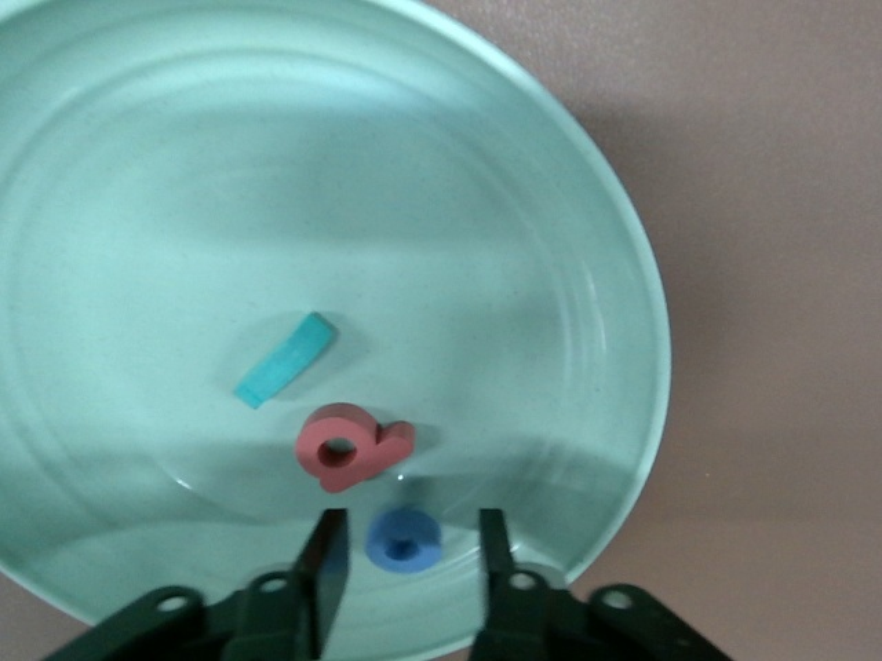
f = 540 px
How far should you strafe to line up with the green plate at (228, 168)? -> Left 4 centimeters
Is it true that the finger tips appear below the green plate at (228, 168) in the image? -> Yes
